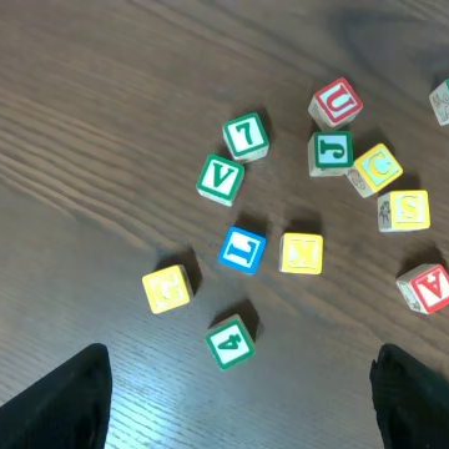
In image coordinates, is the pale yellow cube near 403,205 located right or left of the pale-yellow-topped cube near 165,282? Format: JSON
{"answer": "right"}
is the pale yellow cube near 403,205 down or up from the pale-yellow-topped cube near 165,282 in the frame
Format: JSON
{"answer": "up"}
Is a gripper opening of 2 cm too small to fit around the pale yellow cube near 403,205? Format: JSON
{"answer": true}
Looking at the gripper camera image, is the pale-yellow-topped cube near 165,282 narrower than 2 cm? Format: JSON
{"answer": false}
